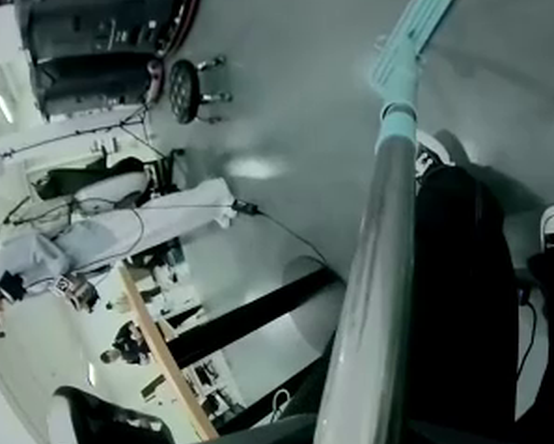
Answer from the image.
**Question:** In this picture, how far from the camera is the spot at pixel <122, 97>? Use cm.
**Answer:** About 245.9 cm from the camera.

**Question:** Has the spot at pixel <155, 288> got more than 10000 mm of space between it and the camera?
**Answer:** no

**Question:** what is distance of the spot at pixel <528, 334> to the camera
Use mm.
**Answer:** It's about 589 mm away.

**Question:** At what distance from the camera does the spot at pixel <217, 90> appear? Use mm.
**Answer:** About 1662 mm from the camera.

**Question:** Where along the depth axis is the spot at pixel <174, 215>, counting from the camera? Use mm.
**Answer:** Roughly 1644 mm.

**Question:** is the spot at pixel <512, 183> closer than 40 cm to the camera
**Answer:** no

